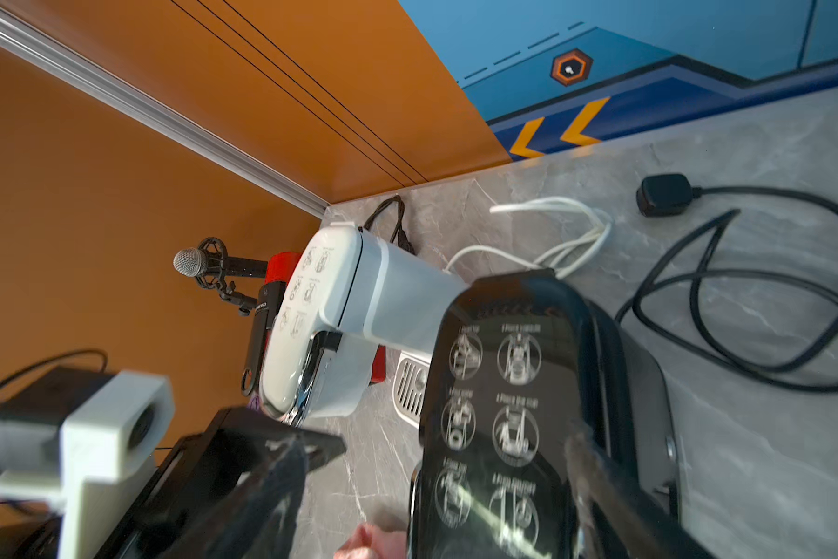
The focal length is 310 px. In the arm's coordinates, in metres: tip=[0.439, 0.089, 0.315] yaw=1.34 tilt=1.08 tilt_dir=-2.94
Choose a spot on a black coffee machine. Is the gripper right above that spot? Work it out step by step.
Black coffee machine: pixel (547, 474)
Going straight down, the gripper lands at: (527, 449)
Gap right in the image ≈ 0.008 m
Gap up in the image ≈ -0.008 m
Image right, in the arm's axes = (cos(yaw), sin(yaw)) = (cos(1.34), sin(1.34)) = (0.229, 0.973)
Image up, in the arm's axes = (-sin(yaw), cos(yaw)) = (-0.973, 0.229)
Move = gap right · image right + gap up · image up = 0.008 · (0.229, 0.973) + (-0.008) · (-0.973, 0.229) = (0.010, 0.006) m
New position = tip + move = (0.439, 0.089) + (0.010, 0.006) = (0.449, 0.095) m
Distance to move = √(0.010² + 0.006²) = 0.012 m
Lined up (within 0.02 m)? 0.012 < 0.02, so yes
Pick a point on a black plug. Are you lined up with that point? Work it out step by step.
Black plug: pixel (665, 194)
Going straight down, the gripper lands at: (527, 449)
Gap right in the image ≈ 0.096 m
Gap up in the image ≈ 0.225 m
Image right, in the arm's axes = (cos(yaw), sin(yaw)) = (cos(1.34), sin(1.34)) = (0.229, 0.973)
Image up, in the arm's axes = (-sin(yaw), cos(yaw)) = (-0.973, 0.229)
Move = gap right · image right + gap up · image up = 0.096 · (0.229, 0.973) + 0.225 · (-0.973, 0.229) = (-0.197, 0.145) m
New position = tip + move = (0.439, 0.089) + (-0.197, 0.145) = (0.242, 0.234) m
Distance to move = √((-0.197)² + 0.145²) = 0.245 m
Lined up (within 0.02 m)? 0.245 ≥ 0.02, so no
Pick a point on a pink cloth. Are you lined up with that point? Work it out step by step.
Pink cloth: pixel (386, 542)
Going straight down, the gripper lands at: (527, 449)
Gap right in the image ≈ -0.299 m
Gap up in the image ≈ -0.108 m
Image right, in the arm's axes = (cos(yaw), sin(yaw)) = (cos(1.34), sin(1.34)) = (0.229, 0.973)
Image up, in the arm's axes = (-sin(yaw), cos(yaw)) = (-0.973, 0.229)
Move = gap right · image right + gap up · image up = -0.299 · (0.229, 0.973) + (-0.108) · (-0.973, 0.229) = (0.037, -0.316) m
New position = tip + move = (0.439, 0.089) + (0.037, -0.316) = (0.476, -0.227) m
Distance to move = √(0.037² + (-0.316)²) = 0.318 m
Lined up (within 0.02 m)? 0.318 ≥ 0.02, so no
